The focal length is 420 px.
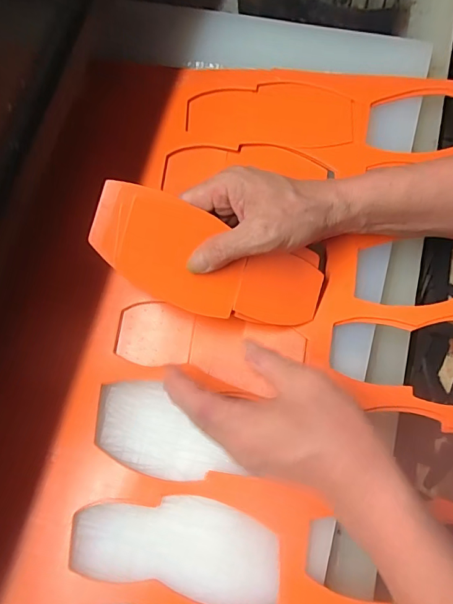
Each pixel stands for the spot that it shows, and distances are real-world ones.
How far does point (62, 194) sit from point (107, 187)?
210 mm

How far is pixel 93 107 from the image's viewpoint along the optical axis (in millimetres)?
455

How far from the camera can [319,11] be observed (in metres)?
0.432

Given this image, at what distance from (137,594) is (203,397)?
173 mm

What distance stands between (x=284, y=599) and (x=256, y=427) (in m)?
0.156

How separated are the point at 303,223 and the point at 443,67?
28.8 centimetres

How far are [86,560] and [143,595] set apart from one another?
0.170 ft

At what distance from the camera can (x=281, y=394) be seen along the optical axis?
25.2cm

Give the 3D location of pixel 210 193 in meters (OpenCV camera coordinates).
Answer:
(-0.012, -0.083, 0.316)

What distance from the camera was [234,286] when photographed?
330 mm

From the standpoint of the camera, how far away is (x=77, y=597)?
0.316 meters

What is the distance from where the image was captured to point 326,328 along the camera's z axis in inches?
13.74

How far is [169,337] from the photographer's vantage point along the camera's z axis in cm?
36.5

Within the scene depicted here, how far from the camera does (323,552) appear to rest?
0.310 m

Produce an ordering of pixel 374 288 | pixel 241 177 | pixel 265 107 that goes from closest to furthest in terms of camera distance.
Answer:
1. pixel 241 177
2. pixel 374 288
3. pixel 265 107

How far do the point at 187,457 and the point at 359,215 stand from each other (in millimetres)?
235

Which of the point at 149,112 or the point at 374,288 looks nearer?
the point at 374,288

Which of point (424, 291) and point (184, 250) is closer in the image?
point (184, 250)

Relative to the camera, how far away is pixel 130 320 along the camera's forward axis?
0.370 m

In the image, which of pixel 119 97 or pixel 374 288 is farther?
pixel 119 97

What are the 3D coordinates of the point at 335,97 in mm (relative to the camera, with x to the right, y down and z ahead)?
(109, -204, 414)

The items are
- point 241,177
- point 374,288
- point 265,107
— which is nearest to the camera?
point 241,177

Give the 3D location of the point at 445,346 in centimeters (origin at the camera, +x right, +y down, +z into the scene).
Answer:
(21.0, 4.2, 39.9)
